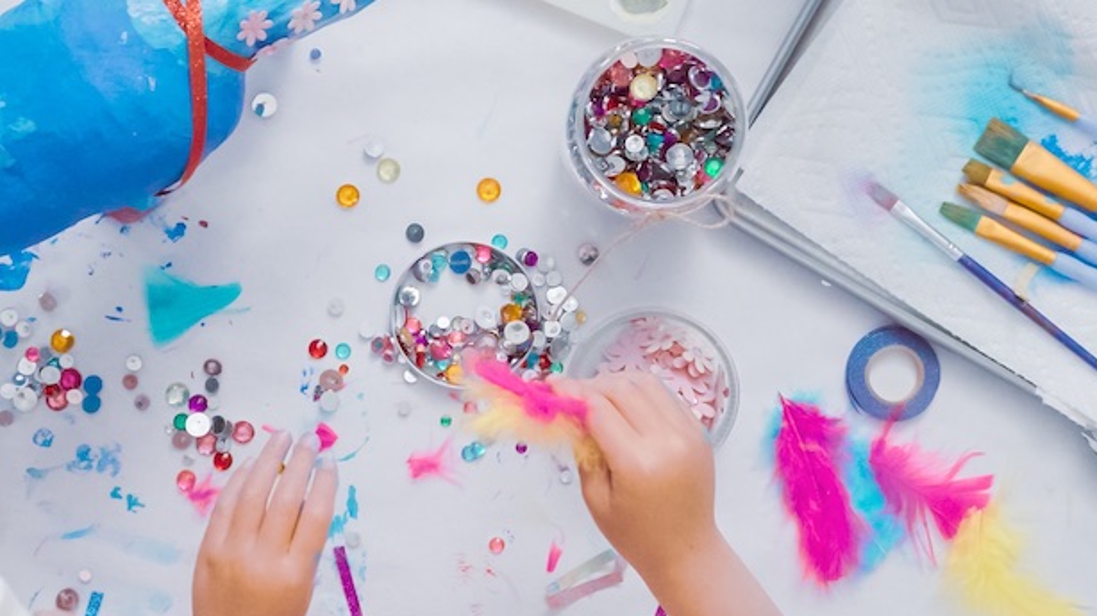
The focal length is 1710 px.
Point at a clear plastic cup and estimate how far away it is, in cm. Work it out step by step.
Pixel: (604, 165)
Edge pixels: (574, 168), (738, 91)
Span in pixels = √((738 - 574)² + (168 - 91)²) = 181 px
Physical span ≈ 8.5 cm
Depth = focal length × physical span / span in pixels = 1710 × 8.5 / 181 = 80.3 cm
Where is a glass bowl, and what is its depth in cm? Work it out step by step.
Pixel: (653, 127)
Edge pixels: (604, 202), (706, 52)
Span in pixels = √((706 - 604)² + (202 - 52)²) = 181 px
Physical span ≈ 8.5 cm
Depth = focal length × physical span / span in pixels = 1710 × 8.5 / 181 = 80.3 cm
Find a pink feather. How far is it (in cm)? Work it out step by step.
Pixel: (815, 490)
Edge pixels: (797, 402), (835, 581)
Span in pixels = √((835 - 797)² + (581 - 402)²) = 183 px
Physical span ≈ 8.9 cm
Depth = focal length × physical span / span in pixels = 1710 × 8.9 / 183 = 83.2 cm
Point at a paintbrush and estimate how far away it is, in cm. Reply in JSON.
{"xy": [1003, 291], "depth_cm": 80.9}
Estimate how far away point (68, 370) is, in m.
0.836
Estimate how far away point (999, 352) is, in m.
0.819
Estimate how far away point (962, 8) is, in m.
0.803
